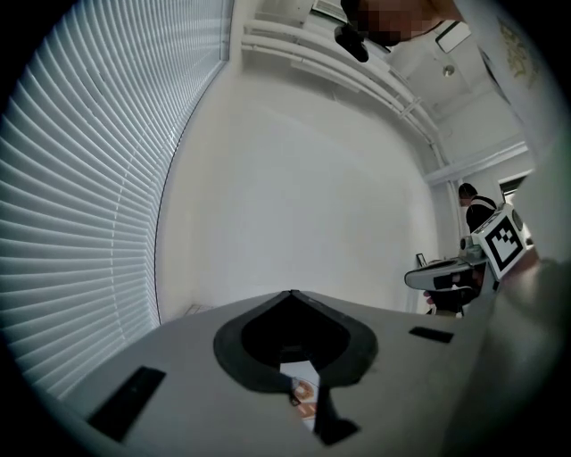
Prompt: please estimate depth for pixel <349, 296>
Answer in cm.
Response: 81.6 centimetres

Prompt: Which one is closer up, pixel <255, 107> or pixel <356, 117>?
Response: pixel <255, 107>

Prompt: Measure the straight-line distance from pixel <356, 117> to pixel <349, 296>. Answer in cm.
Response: 176.1 centimetres

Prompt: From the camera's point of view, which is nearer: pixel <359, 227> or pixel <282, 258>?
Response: pixel <282, 258>

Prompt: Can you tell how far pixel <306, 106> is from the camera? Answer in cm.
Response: 97.1 centimetres

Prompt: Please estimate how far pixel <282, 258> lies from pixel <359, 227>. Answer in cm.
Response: 60.3 centimetres

